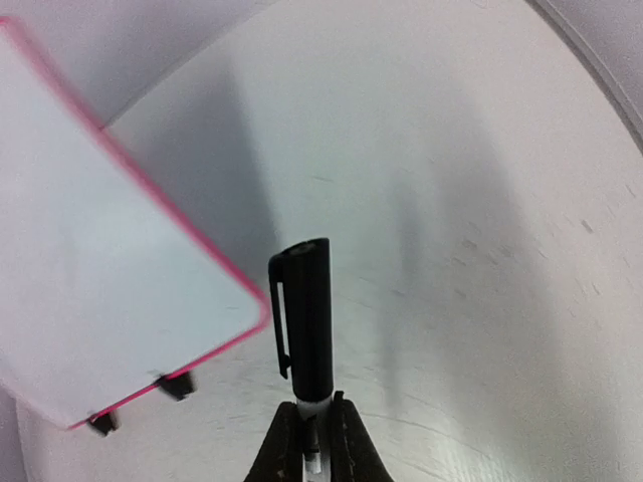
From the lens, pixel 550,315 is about 0.18 m away.
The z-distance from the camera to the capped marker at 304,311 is 0.08 m.
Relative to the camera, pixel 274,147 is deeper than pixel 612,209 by 0.14 m.
